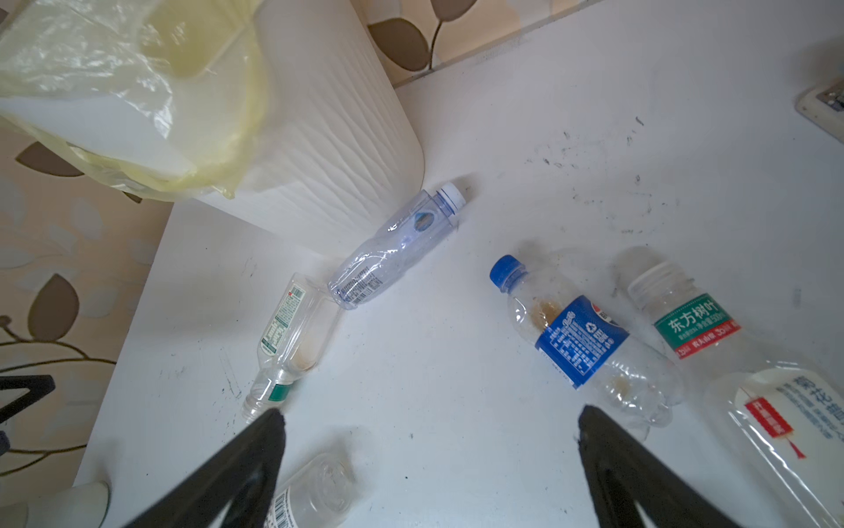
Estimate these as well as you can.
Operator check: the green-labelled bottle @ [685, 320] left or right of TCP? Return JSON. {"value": "right"}
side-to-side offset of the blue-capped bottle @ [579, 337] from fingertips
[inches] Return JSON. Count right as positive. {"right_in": 4.3}
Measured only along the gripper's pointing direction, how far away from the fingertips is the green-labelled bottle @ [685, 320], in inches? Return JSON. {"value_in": 4.1}
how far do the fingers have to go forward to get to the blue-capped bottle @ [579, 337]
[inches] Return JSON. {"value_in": 4.2}
